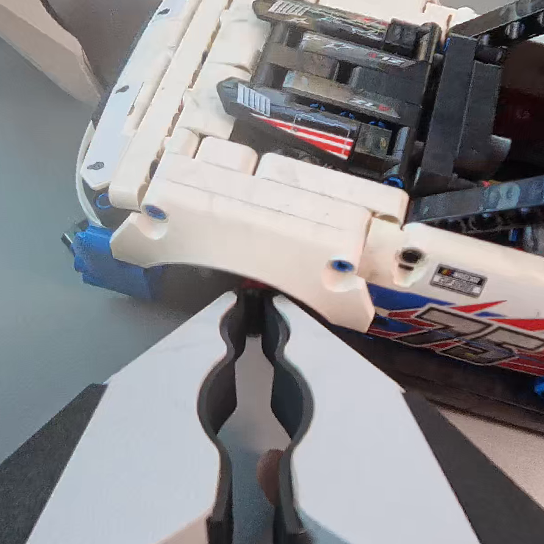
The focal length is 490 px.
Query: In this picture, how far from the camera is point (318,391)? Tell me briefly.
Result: Depth: 92 millimetres.
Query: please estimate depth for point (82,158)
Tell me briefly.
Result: Roughly 162 millimetres.
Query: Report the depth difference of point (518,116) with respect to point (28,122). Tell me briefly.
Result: That's about -59 millimetres.
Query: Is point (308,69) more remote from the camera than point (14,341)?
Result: No
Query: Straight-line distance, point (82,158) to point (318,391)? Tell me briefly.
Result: It's about 115 millimetres.
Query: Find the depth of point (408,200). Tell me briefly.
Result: Maybe 130 millimetres.
